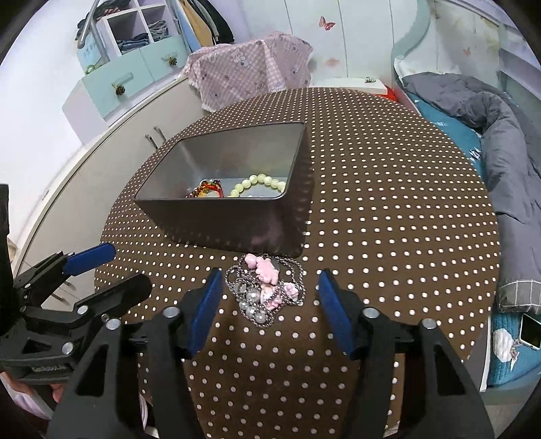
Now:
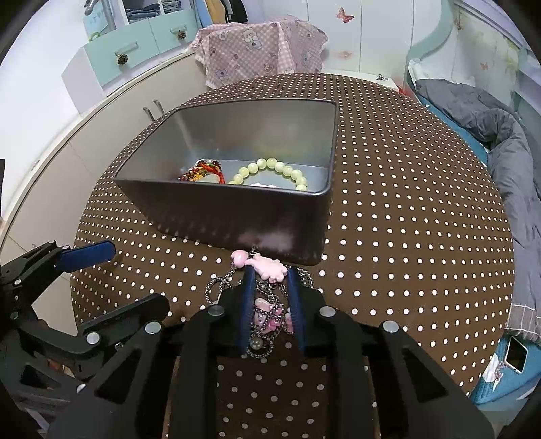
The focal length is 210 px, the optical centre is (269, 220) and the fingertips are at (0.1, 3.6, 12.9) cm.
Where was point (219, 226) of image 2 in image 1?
[221, 233]
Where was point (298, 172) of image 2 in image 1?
[283, 183]
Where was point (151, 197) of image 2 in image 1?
[164, 213]
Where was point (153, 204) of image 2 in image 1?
[167, 219]
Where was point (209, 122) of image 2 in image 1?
[208, 148]
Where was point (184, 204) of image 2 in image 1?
[191, 216]
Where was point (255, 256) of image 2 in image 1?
[249, 254]
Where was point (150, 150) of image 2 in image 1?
[161, 174]
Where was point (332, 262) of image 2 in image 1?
[313, 251]
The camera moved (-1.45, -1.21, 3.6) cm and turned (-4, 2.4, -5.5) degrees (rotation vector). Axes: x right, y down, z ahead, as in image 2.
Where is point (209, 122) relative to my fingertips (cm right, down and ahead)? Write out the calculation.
Match in image 1: (208, 148)
Lens distortion: too large to triangulate
Depth: about 16.4 cm
Right of the camera: about -5.2 cm
Down from the camera: about -8.7 cm
Offset = (right, down, depth) - fingertips = (-5.2, -8.7, 16.4) - (0.1, 3.6, 12.9) = (-5.3, -12.3, 3.5) cm
Between the fingers? no
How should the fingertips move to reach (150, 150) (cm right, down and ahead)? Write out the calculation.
Match in image 1: (161, 174)
Lens distortion: too large to triangulate
Depth: about 14.5 cm
Right of the camera: about -9.8 cm
Down from the camera: about -5.8 cm
Offset = (right, down, depth) - fingertips = (-9.8, -5.8, 14.5) - (0.1, 3.6, 12.9) = (-9.9, -9.4, 1.6) cm
Between the fingers? no
